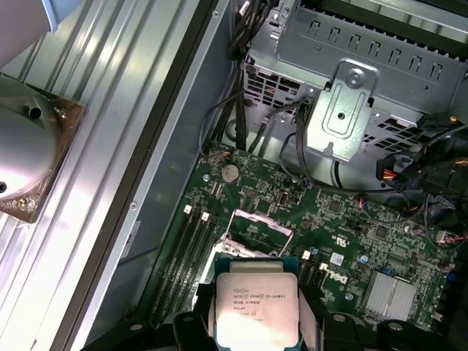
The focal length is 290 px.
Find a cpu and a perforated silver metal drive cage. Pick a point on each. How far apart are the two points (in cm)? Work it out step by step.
Cpu: pixel (255, 308), depth ≈ 14.2 cm
Perforated silver metal drive cage: pixel (351, 110), depth ≈ 25.1 cm
Offset across the image ≈ 15.4 cm
Depth offset = 25.1 - 14.2 = 10.9 cm
Straight-line distance = √(offset across the image² + depth offset²) = √(15.4² + 10.9²) = 18.9 cm
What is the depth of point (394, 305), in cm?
30.3
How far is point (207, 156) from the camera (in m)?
0.330
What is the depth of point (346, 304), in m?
0.314
